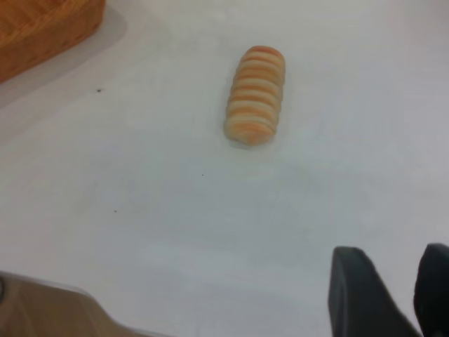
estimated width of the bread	0.065m
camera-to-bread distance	0.501m
